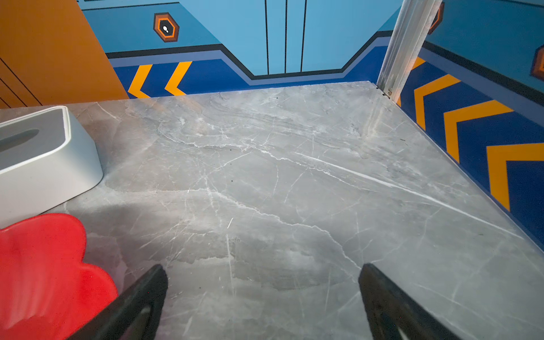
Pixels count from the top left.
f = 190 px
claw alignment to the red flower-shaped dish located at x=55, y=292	left 168 millimeters, then down 68 millimeters
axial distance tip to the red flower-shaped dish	34 millimeters
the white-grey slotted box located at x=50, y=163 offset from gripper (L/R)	left 228 millimeters
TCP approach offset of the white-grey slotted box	123 millimeters
